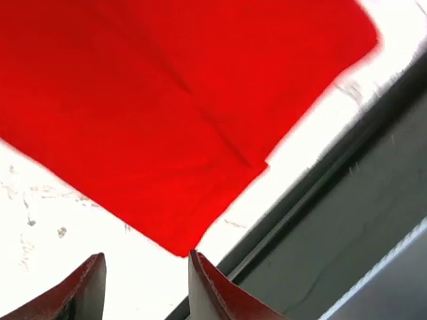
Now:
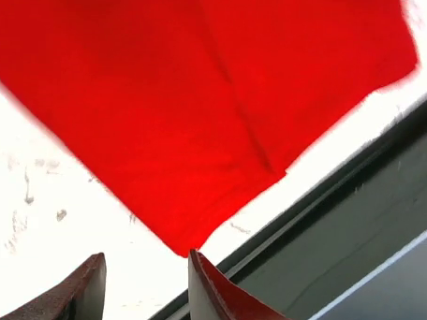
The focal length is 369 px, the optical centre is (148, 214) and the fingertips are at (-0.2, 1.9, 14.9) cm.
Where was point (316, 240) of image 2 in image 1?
[319, 225]
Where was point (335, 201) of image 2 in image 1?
[333, 183]
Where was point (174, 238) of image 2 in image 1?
[168, 240]
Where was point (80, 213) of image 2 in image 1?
[79, 228]
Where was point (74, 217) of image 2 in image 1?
[74, 232]
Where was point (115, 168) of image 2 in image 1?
[99, 183]
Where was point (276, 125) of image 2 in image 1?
[245, 123]
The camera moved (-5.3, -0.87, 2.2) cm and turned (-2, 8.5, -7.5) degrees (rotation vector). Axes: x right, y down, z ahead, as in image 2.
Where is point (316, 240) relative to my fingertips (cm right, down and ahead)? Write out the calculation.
Match in image 1: (319, 225)
Lens distortion: small
With the camera's turn undone = (319, 225) rotated by (2, -8.5, 7.5) degrees = (254, 229)
Disparity in x = 254 − 316 = -62 px
Pixels from centre = 254 − 148 = 106 px
Depth = (focal length × move right − pixels from centre × move ahead) ÷ disparity = (369 × (-5.3) − 106 × 2.2) ÷ (-62) = (-1955.7 − 233.2) ÷ (-62) = -2188.9 ÷ (-62) = 35.3 cm
Right of the camera = (x − centre x) × depth ÷ focal length = (316 − 148) × 35.3 ÷ 369 = 16.1 cm
Down from the camera = (y − centre y) × depth ÷ focal length = (240 − 214) × 35.3 ÷ 369 = 2.5 cm
Offset = (right, down, depth) − fingertips = (16.1, 2.5, 35.3) − (-0.2, 1.9, 14.9) = (16.3, 0.6, 20.4) cm
Between the fingers? no
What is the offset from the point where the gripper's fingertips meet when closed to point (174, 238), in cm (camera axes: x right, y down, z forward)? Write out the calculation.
Match in image 1: (168, 240)
Lens distortion: small
With the camera's turn undone = (168, 240) rotated by (2, -8.5, 7.5) degrees = (111, 226)
Disparity in x = 111 − 174 = -63 px
Pixels from centre = 111 − 148 = -37 px
Depth = (focal length × move right − pixels from centre × move ahead) ÷ disparity = (369 × (-5.3) − (-37) × 2.2) ÷ (-63) = (-1955.7 − (-81.4)) ÷ (-63) = -1874.3 ÷ (-63) = 29.8 cm
Right of the camera = (x − centre x) × depth ÷ focal length = (174 − 148) × 29.8 ÷ 369 = 2.1 cm
Down from the camera = (y − centre y) × depth ÷ focal length = (238 − 214) × 29.8 ÷ 369 = 1.9 cm
Offset = (right, down, depth) − fingertips = (2.1, 1.9, 29.8) − (-0.2, 1.9, 14.9) = (2.3, 0.0, 14.9) cm
Between the fingers? no
